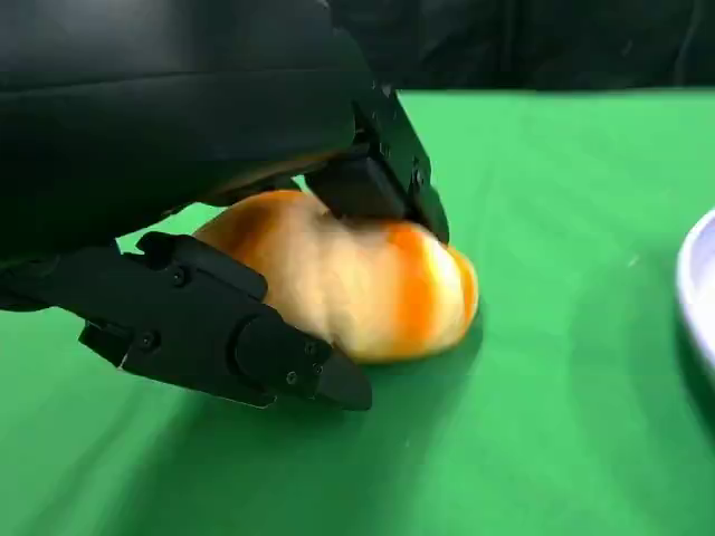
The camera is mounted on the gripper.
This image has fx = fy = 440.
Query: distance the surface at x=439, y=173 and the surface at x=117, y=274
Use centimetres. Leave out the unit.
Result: 24
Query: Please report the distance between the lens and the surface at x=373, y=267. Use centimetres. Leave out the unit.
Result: 13
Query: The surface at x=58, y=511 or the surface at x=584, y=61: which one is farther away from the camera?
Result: surface at x=584, y=61
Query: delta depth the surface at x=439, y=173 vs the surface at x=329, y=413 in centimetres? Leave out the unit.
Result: 14
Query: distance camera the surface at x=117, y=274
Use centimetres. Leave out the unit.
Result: 8
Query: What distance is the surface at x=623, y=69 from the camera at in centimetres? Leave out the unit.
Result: 69
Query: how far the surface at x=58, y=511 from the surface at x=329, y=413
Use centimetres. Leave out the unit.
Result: 8
